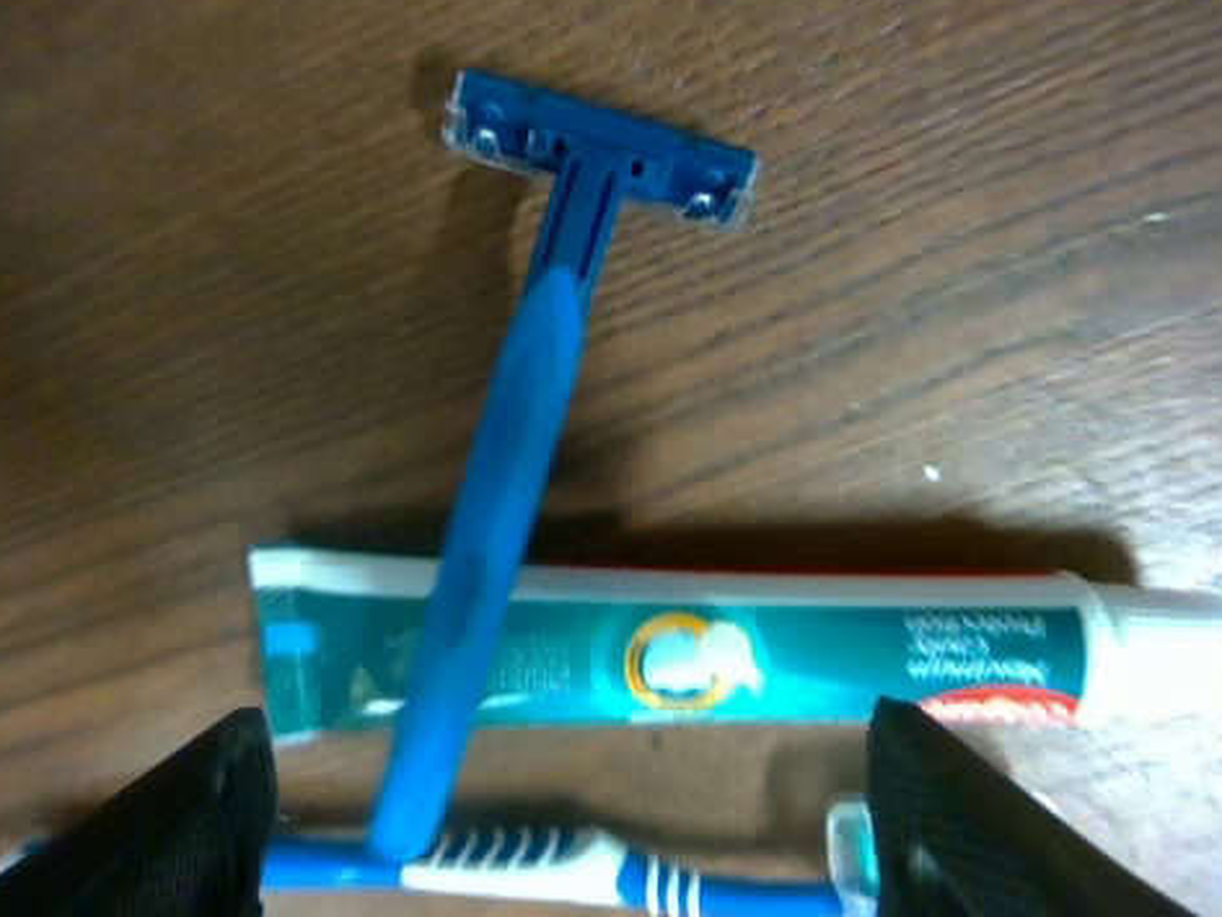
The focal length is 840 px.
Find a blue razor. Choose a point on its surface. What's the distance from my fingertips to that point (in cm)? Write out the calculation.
Where the fingertips would meet: at (539, 756), depth ≈ 9.5 cm
Blue razor: at (614, 156), depth ≈ 11.6 cm
Forward = object depth - fingertip depth = 11.6 - 9.5 = 2.1 cm
Right of the fingertips ≈ 1.0 cm
Down from the fingertips ≈ -7.5 cm
Distance = √(forward² + right² + down²) = √(2.1² + 1.0² + (-7.5)²) = 7.9 cm
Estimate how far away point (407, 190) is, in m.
0.127
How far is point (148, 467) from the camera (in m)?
0.142
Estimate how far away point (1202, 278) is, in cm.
12.0
